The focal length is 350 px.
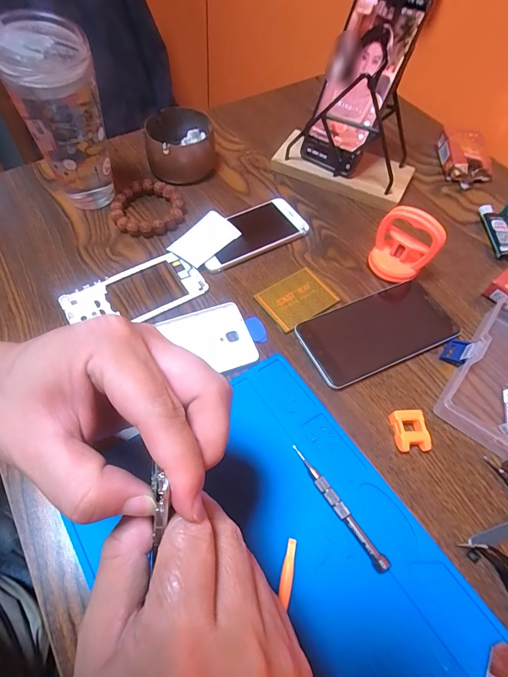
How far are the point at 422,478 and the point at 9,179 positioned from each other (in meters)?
0.58

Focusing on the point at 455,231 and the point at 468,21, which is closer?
the point at 455,231

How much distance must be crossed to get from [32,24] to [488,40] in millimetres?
625

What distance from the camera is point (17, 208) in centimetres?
42.6

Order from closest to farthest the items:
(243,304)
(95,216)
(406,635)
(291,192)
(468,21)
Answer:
(406,635)
(243,304)
(95,216)
(291,192)
(468,21)

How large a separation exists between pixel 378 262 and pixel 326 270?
0.06 meters

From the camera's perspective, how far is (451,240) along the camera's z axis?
45.1 cm

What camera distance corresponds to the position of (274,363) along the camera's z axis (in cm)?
33.9

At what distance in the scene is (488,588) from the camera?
259mm

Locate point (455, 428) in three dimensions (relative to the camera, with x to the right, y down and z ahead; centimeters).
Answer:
(17.5, 8.1, 32.4)

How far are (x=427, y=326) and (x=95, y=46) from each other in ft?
3.29

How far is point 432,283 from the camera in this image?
0.41 m

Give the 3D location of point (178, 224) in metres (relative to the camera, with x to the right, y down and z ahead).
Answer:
(-0.092, -0.133, 0.425)

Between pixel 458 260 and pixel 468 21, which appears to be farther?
pixel 468 21

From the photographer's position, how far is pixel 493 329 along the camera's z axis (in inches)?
15.24

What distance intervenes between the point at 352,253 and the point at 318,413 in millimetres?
207

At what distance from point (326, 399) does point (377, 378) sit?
56mm

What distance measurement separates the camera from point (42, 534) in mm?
243

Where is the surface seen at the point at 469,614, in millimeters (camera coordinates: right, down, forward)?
(148, 194, 247)

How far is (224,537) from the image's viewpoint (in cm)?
14.7

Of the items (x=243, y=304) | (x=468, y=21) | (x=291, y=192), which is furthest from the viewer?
(x=468, y=21)

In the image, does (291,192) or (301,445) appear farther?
(291,192)

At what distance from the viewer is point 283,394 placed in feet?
1.06
